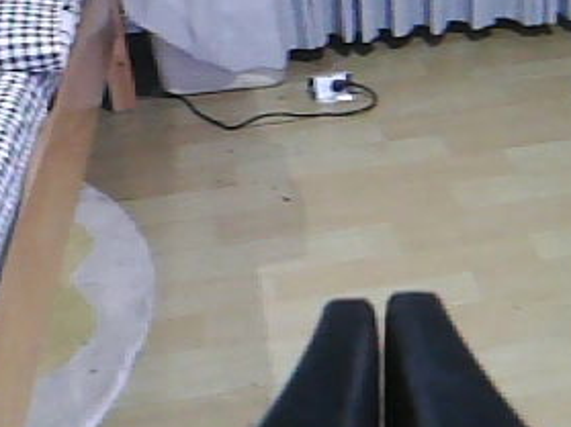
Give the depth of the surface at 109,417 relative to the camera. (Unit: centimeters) 154.7 cm
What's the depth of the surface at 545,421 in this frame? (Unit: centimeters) 143.0 cm
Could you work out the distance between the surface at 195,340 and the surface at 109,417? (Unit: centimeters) 20.3 cm
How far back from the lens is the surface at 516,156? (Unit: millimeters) 2146 mm
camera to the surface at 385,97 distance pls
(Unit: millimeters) 2489 mm
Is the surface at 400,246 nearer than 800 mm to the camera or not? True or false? false
